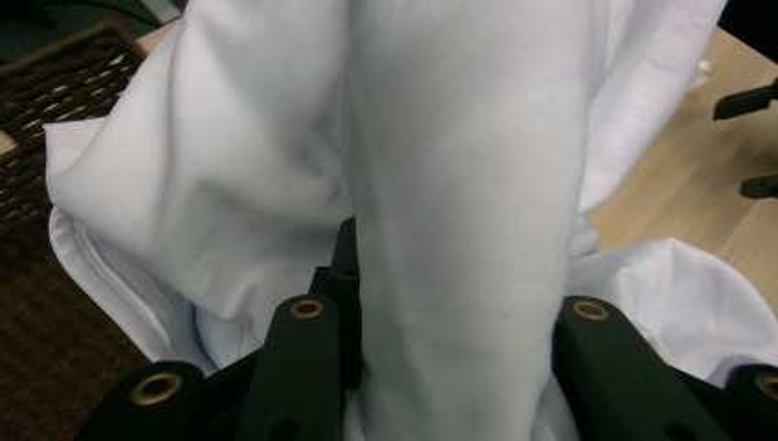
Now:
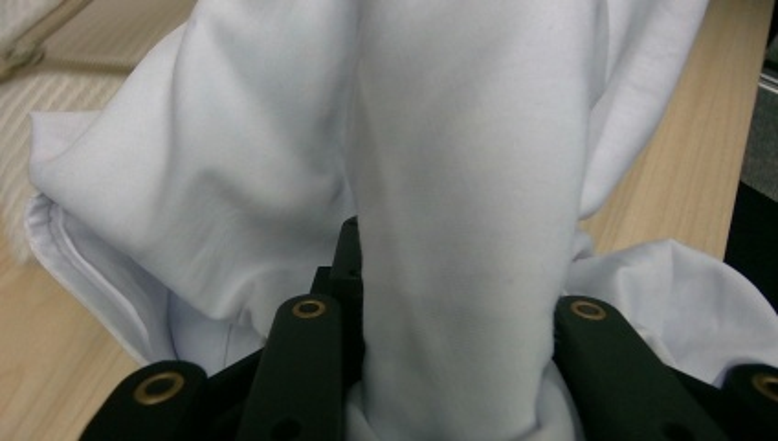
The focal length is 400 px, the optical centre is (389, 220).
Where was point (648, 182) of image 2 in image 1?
[757, 278]
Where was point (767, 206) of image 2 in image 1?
out of view
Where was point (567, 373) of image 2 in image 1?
on the gripper
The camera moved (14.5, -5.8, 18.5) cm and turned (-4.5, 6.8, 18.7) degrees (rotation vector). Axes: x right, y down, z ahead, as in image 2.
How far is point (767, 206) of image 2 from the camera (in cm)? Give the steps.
Same point in image 1: out of view, so can't triangulate
Estimated depth ~ 31.6 cm
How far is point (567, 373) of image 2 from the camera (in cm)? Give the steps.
Same point in image 1: it moves with the camera, so can't triangulate
Estimated depth ~ 6.3 cm
